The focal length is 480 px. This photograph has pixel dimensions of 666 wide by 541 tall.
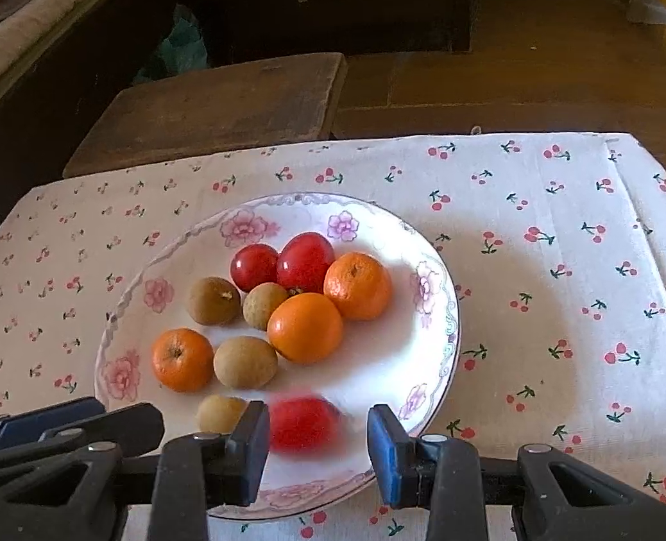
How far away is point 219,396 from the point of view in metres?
0.211

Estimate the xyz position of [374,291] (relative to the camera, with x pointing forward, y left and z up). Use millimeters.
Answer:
(229, -20, -10)

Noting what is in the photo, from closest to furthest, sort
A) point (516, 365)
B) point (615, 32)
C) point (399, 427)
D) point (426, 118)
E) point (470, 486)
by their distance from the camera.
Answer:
point (470, 486), point (399, 427), point (516, 365), point (426, 118), point (615, 32)

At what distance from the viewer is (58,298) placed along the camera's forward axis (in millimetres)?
317

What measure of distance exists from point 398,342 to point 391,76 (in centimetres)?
76.3

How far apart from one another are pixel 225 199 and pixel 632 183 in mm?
288

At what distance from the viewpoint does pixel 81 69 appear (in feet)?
1.901

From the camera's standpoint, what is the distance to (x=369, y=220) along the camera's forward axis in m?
0.261

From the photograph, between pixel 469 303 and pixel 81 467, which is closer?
pixel 81 467

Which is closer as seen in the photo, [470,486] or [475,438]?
[470,486]

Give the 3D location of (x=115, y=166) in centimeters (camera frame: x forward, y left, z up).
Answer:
(41.3, 20.5, 10.1)

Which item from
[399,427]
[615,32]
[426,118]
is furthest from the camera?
[615,32]

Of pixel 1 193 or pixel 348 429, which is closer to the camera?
pixel 348 429

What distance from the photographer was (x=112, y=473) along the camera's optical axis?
7.5cm

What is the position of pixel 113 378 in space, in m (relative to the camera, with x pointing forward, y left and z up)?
(0.228, 0.116, -0.056)

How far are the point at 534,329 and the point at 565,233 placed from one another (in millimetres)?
71

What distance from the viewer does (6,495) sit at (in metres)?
0.060

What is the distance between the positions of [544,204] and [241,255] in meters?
0.188

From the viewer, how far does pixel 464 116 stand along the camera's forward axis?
0.758 meters

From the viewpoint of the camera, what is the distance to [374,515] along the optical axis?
0.189m

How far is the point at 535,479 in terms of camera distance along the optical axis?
75mm

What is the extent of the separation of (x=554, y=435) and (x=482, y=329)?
6.7 centimetres

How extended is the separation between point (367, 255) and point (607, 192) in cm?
17.2
